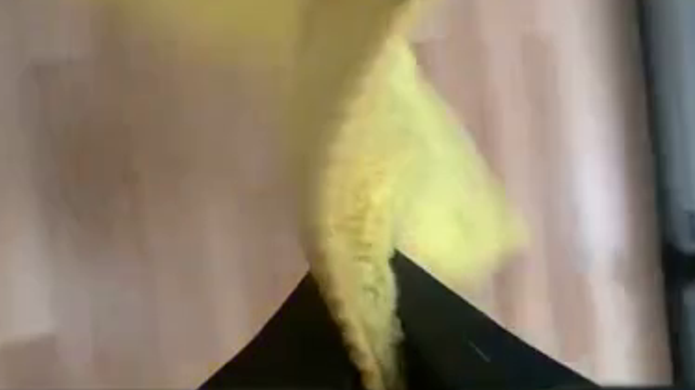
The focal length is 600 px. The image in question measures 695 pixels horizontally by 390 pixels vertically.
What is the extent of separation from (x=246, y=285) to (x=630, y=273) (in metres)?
0.294

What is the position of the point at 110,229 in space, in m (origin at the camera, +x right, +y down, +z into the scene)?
(-0.130, 0.019, 0.322)

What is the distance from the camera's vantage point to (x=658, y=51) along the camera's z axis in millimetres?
467

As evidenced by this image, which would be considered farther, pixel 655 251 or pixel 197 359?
pixel 655 251

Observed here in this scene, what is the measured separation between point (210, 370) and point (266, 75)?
0.175 m

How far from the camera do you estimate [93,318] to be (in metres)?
0.323

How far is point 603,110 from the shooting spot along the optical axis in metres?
0.448

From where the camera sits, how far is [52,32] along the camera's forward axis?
30.3 centimetres

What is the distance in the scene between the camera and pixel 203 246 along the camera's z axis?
34.3 centimetres

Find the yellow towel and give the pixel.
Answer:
(357, 246)

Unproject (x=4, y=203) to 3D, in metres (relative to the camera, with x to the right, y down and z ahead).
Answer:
(-0.179, 0.005, 0.301)

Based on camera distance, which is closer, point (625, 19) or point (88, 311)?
point (88, 311)

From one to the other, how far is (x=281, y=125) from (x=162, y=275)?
111mm

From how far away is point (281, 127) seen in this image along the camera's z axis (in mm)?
356

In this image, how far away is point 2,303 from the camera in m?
0.304

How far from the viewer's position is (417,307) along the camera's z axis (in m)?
0.079

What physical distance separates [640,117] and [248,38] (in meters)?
0.304
